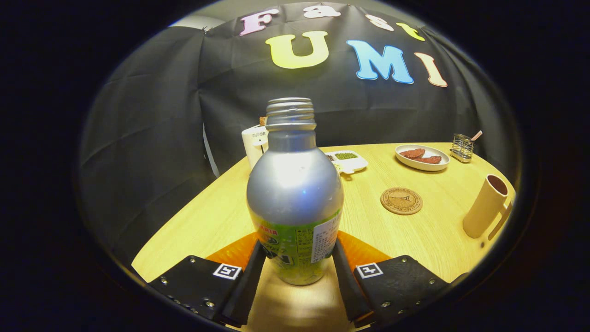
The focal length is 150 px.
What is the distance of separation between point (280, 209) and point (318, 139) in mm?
618

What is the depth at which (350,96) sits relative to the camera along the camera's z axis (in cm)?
54.5

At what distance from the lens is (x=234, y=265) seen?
7.5 centimetres

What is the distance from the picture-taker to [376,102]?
1.760ft

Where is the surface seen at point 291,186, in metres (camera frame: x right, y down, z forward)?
(-0.004, 0.008, 0.075)

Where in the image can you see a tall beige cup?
[486,205]

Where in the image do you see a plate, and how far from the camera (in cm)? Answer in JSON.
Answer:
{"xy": [421, 157], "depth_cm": 35.4}

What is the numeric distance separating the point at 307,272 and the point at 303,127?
0.13 meters

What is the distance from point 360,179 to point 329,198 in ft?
0.93

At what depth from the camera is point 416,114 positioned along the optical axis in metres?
0.52

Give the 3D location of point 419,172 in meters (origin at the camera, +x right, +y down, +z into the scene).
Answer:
(0.312, 0.002, 0.306)

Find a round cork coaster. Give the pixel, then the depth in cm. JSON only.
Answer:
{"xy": [401, 201], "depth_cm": 22.4}

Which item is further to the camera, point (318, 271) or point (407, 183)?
point (407, 183)

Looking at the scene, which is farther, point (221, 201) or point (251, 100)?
point (251, 100)

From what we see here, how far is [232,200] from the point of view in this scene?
0.33 meters

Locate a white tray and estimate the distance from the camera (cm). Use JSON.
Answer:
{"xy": [348, 161], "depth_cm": 42.2}

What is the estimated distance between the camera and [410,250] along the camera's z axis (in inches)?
5.35

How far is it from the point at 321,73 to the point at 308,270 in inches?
28.04

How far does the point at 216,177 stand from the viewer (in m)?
0.80

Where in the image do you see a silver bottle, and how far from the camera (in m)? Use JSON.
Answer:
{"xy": [295, 184], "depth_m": 0.075}

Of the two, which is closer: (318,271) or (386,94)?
(318,271)

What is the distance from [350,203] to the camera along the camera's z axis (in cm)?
26.1
